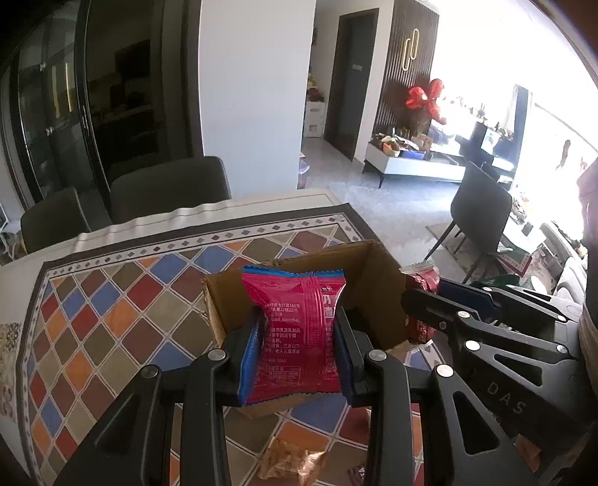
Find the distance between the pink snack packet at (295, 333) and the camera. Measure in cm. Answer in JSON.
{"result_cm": 10.0}

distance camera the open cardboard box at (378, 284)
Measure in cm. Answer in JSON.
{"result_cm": 32.3}

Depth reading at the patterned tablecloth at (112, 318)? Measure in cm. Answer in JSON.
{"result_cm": 32.8}

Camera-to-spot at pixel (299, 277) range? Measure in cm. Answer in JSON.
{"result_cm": 12.1}

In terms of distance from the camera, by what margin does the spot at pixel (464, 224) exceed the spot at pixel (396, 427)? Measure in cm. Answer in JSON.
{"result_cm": 108.4}

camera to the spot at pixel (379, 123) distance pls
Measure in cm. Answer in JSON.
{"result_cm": 211.1}

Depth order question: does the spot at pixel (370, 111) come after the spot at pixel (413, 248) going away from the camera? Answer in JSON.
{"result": true}

